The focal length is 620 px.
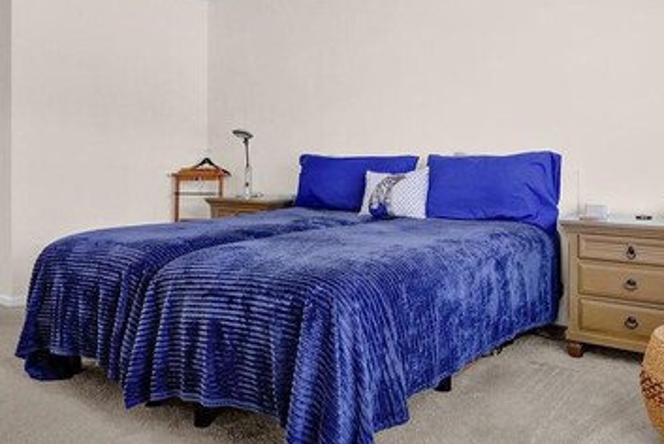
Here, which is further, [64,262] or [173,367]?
[64,262]

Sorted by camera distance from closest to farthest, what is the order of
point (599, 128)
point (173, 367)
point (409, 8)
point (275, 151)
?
point (173, 367)
point (599, 128)
point (409, 8)
point (275, 151)

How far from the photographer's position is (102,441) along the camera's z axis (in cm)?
252

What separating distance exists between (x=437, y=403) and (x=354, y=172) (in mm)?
2000

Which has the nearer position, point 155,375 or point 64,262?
point 155,375

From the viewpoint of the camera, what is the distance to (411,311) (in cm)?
228

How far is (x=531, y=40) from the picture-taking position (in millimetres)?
3625

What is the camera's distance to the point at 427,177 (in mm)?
3820

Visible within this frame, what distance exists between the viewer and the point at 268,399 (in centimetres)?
217

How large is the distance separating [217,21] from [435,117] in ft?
8.24

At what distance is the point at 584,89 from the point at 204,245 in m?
2.28

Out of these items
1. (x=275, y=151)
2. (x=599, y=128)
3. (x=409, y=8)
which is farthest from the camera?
(x=275, y=151)

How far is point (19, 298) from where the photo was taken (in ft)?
15.8

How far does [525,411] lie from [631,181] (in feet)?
5.07

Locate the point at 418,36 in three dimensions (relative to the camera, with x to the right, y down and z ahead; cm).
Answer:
(60, -129, 418)

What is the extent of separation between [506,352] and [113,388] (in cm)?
190

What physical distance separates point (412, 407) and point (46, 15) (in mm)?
3904

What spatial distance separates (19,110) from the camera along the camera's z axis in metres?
4.69

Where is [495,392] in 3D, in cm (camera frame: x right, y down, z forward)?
(73, 75, 275)

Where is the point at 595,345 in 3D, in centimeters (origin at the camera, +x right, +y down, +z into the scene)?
(139, 65, 318)

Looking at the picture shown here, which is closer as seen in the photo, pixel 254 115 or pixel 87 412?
pixel 87 412

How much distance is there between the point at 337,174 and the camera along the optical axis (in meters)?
4.35

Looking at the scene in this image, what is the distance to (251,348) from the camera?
2191mm
